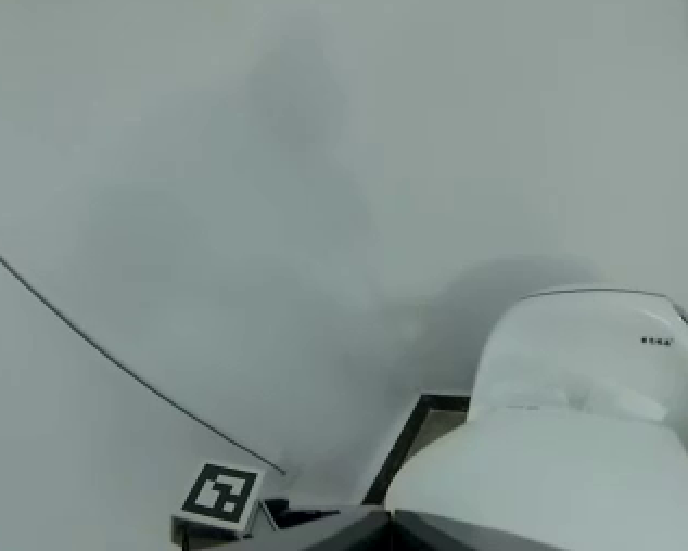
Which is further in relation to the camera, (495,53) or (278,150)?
(278,150)

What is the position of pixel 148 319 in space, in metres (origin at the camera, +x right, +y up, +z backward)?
(-0.410, -0.078, -0.644)

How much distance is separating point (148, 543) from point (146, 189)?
29.78 inches

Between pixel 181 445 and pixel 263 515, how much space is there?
520 millimetres

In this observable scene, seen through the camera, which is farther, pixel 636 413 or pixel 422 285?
pixel 422 285

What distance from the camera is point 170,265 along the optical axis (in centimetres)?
70.1

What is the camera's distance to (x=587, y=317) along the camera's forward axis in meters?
0.432

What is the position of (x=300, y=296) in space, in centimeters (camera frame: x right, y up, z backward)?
(-12.1, -5.6, -91.7)

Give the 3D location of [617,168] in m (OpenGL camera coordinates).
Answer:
(0.515, 0.239, -0.514)

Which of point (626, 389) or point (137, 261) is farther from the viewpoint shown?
point (137, 261)

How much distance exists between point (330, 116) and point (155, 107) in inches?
16.64

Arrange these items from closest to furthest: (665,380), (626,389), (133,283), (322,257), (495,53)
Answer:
(665,380) → (626,389) → (495,53) → (133,283) → (322,257)

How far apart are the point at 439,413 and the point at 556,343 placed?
815mm

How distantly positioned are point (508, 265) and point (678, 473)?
57.8 cm

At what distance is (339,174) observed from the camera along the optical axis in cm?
91.1

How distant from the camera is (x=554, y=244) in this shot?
65.8 centimetres

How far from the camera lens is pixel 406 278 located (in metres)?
0.958

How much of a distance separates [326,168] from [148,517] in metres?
0.949

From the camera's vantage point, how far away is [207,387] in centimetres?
69.2

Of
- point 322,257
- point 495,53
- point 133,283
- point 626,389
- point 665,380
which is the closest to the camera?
point 665,380

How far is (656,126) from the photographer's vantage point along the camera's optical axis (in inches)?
17.19

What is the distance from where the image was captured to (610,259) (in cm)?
58.8

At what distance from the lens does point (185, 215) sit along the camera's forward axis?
0.746m
